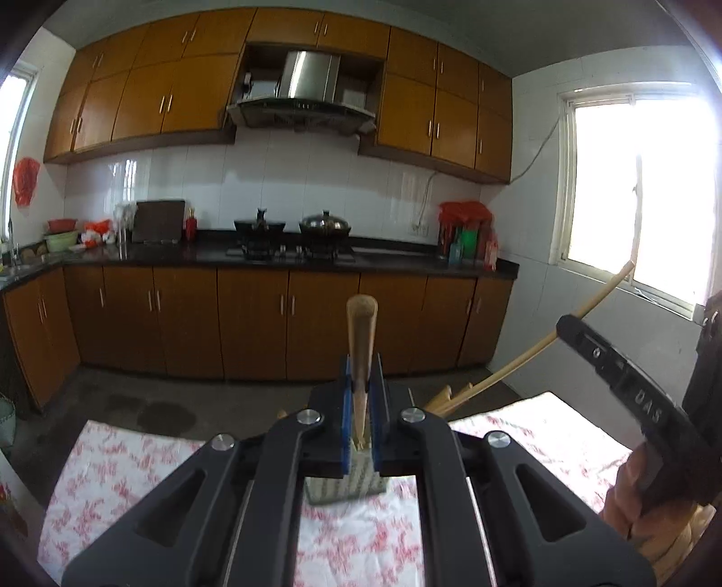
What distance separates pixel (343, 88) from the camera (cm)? Roughly 161.8 centimeters.
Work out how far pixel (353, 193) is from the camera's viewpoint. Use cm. Roughly 188.6 centimeters.
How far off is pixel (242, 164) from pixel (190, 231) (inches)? Roughly 22.5 inches.
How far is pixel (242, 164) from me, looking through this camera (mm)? Roughly 1612 millimeters.
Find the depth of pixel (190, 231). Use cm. Roughly 156.4 centimeters.
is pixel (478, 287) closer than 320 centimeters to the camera Yes.
